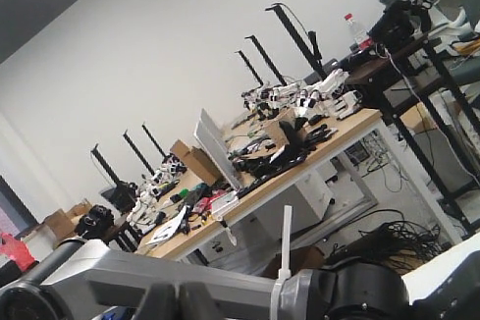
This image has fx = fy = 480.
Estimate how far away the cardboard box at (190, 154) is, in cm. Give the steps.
True size ≈ 28.1 cm
Edges: (176, 141), (216, 180)
Size in the image = √((216 − 176)² + (180 − 141)²) = 56 px
Distance = focal length × true size / size in the image = 480 × 28.1 / 56 = 240.9 cm
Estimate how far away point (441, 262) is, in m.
0.753
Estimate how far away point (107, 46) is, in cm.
514.2
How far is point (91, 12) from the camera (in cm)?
511.2
